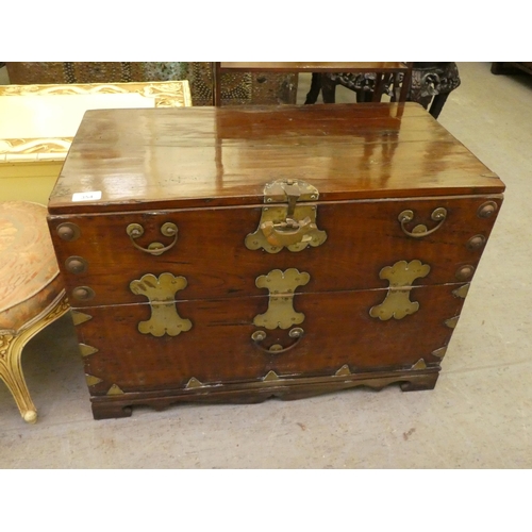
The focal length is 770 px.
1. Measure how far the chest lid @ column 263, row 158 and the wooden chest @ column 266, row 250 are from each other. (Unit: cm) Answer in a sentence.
The Euclidean distance from the chest lid @ column 263, row 158 to the wooden chest @ column 266, row 250 measures 18 cm.
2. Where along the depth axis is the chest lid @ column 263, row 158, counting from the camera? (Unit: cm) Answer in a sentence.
In camera coordinates, the chest lid @ column 263, row 158 has a depth of 147 cm.
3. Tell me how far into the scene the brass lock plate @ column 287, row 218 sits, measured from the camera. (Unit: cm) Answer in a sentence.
From the viewpoint of this photo, the brass lock plate @ column 287, row 218 is 138 cm away.
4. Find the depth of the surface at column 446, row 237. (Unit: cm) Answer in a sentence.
The image puts the surface at column 446, row 237 at a depth of 147 cm.
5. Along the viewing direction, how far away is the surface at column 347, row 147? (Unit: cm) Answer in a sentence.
The distance between the lens and the surface at column 347, row 147 is 152 cm.
